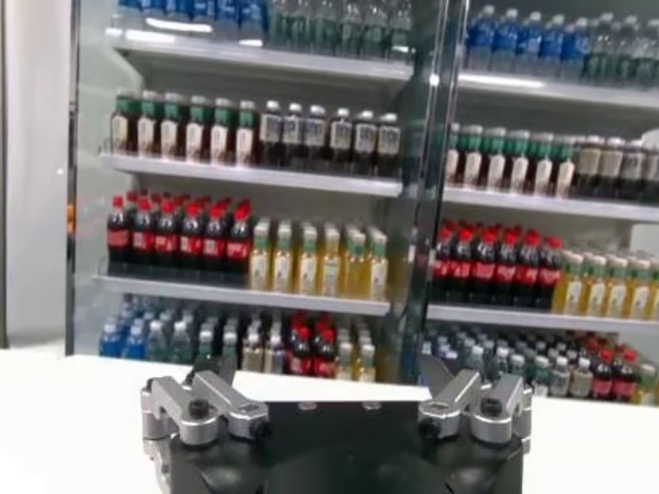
Q1. I want the one farther from the camera, the spot at pixel (279, 274) or the spot at pixel (36, 232).
A1. The spot at pixel (36, 232) is the farther one.

Q2. I want the one farther from the camera, the spot at pixel (529, 94) or the spot at pixel (457, 207).
A2. The spot at pixel (457, 207) is the farther one.

Q3. I want the one farther from the camera, the spot at pixel (533, 128) or the spot at pixel (192, 65).
A3. The spot at pixel (533, 128) is the farther one.

Q4. What's the depth of the spot at pixel (168, 305) in this frame? (in feet)
A4. It's roughly 4.9 feet from the lens.

Q5. Measure the straight-line distance from the spot at pixel (457, 207) to the spot at pixel (36, 232). (in feet)
A5. I'd say 5.7 feet.

Q6. Please compute the straight-line distance between the spot at pixel (168, 305) and the spot at pixel (529, 94). (in feet)
A6. They're about 4.4 feet apart.

